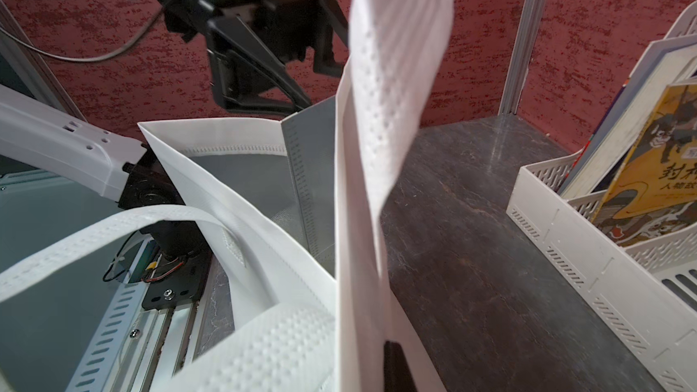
1. distance gripper fingertips→the yellow-cover book located at [686, 153]? Use centimeters.
The gap is 38.4cm.
2. L/R offset to the white perforated basket located at [686, 323] from the tips? Use centimeters.
27.7cm to the right, more or less.
3. Approach-axis distance from fingertips to the white perforated basket located at [686, 323], please. Use centimeters.
11.8cm ahead.
